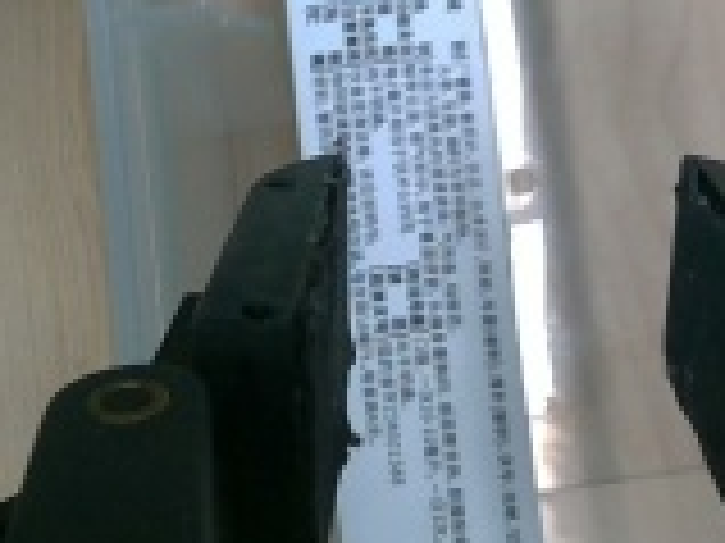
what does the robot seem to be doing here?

it looks like the gripper is reaching down around a white item covered in printed text, maybe to pick it up.

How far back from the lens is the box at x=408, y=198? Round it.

13 centimeters

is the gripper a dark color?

yes, it's black

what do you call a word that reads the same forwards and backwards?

it's called a palindrome, like "level".

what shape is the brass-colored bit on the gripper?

a round ring

